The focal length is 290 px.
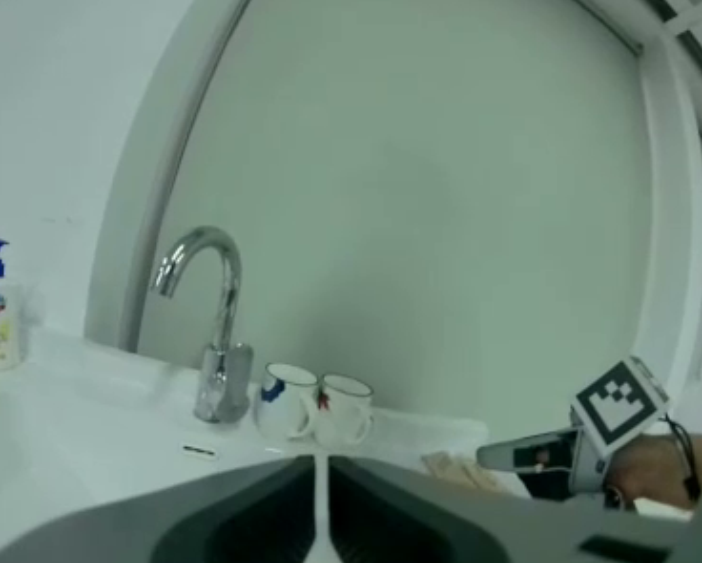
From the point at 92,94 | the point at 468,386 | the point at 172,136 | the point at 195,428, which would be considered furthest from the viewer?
the point at 468,386

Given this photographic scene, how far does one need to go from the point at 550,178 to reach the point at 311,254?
701 mm

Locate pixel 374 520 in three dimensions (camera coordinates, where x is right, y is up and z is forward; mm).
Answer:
(9, -71, 69)

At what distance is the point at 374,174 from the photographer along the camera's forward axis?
24.50 inches

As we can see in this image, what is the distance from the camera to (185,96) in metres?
0.51

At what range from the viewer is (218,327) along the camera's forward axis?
35.2 cm

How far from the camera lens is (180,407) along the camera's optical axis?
34.8 cm

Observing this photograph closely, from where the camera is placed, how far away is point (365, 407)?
1.222 ft

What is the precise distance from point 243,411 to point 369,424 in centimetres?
17.8

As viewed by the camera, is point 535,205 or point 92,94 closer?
point 92,94

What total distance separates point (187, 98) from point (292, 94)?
0.747 ft

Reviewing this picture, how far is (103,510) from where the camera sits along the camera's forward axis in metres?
0.04

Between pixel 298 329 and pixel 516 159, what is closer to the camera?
pixel 298 329

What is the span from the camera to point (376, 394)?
2.020 feet

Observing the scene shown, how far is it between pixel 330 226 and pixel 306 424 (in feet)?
1.29

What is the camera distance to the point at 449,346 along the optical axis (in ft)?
2.15

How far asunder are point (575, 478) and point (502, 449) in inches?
3.10

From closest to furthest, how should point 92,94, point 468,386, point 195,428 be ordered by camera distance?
point 195,428
point 92,94
point 468,386

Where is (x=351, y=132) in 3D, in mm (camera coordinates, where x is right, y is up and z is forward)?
(6, 331, 614)

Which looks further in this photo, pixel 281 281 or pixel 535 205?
pixel 535 205

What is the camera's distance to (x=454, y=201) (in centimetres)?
66.1

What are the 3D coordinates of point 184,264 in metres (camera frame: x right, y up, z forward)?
(-0.153, 0.019, 0.242)

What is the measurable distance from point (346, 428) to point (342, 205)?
0.44 metres
